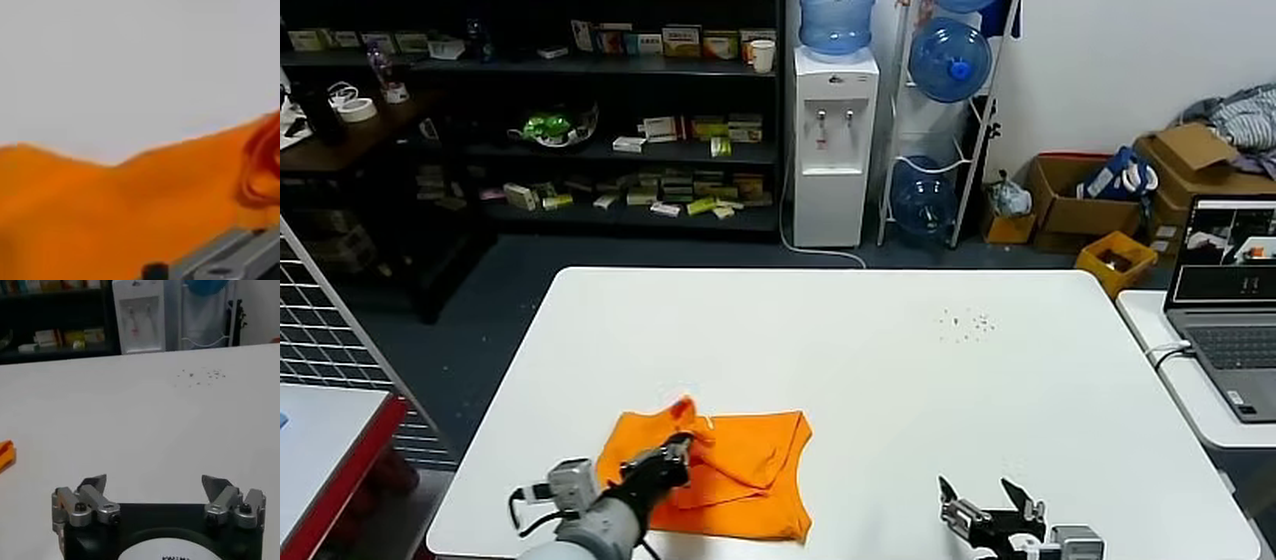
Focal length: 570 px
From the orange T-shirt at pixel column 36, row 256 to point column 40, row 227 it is 0.5 in.
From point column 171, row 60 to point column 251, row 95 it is 2.8 in.
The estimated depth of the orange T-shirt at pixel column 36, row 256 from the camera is 11.3 in.
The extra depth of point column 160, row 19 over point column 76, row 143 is 4.9 in.
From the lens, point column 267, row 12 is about 22.0 in away.
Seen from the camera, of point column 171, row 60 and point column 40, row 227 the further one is point column 171, row 60.
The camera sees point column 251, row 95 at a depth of 18.0 in.
